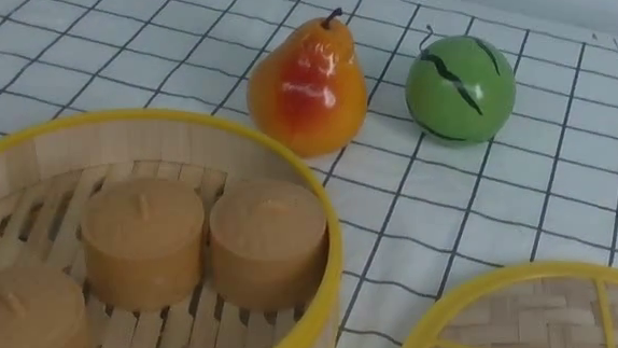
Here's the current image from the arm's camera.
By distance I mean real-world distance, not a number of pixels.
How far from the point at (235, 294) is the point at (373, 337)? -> 8.7 centimeters
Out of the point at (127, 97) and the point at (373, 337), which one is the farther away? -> The point at (127, 97)
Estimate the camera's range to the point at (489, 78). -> 65.5 centimeters
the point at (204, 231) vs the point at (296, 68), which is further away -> The point at (296, 68)
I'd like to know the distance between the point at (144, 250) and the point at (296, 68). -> 18.0 centimeters
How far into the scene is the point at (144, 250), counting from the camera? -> 51.5 centimeters
